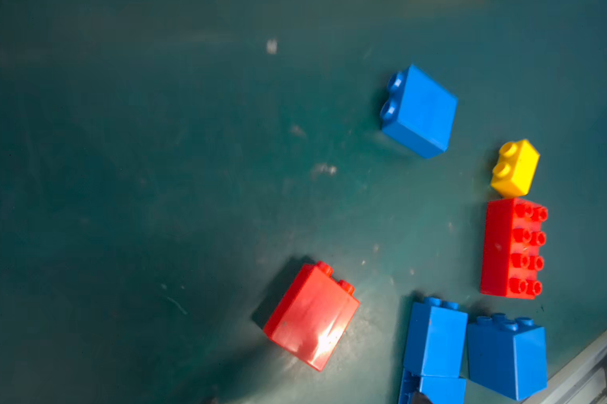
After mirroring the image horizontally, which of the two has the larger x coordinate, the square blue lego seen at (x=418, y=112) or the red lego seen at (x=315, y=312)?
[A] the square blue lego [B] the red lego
B

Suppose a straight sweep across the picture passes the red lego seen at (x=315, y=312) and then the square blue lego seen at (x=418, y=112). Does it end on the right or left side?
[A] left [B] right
B

